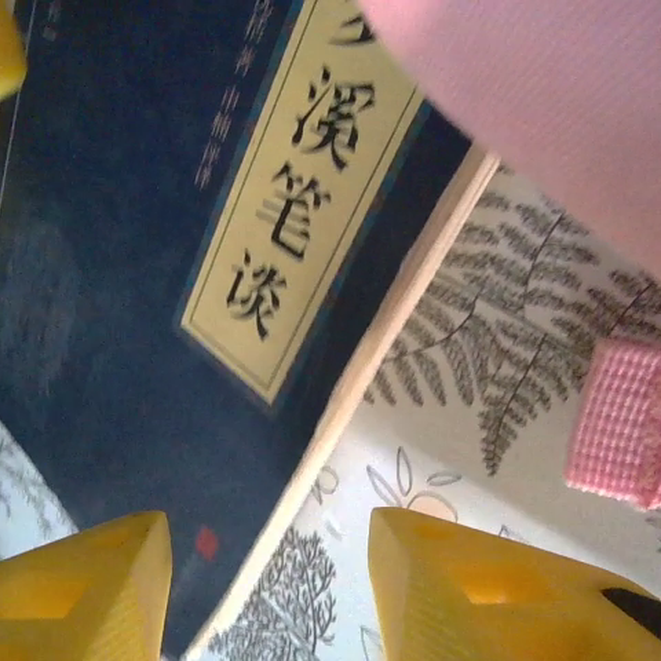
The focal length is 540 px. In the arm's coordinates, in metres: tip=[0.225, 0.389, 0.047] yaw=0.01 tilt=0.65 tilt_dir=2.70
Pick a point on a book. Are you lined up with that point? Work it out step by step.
Book: pixel (221, 175)
Going straight down, the gripper lands at: (350, 467)
Error right in the picture ≈ -0.024 m
Error up in the picture ≈ 0.064 m
Picture right, in the arm's axes = (cos(yaw), sin(yaw)) = (cos(0.01), sin(0.01)) = (1.000, 0.010)
Picture up, in the arm's axes = (-sin(yaw), cos(yaw)) = (-0.010, 1.000)
Move = error right × picture right + error up × picture up = -0.024 × (1.000, 0.010) + 0.064 × (-0.010, 1.000) = (-0.025, 0.064) m
New position = tip + move = (0.225, 0.389) + (-0.025, 0.064) = (0.200, 0.453) m
Distance to move = √((-0.025)² + 0.064²) = 0.069 m
Lined up (within 0.02 m)? 0.069 ≥ 0.02, so no
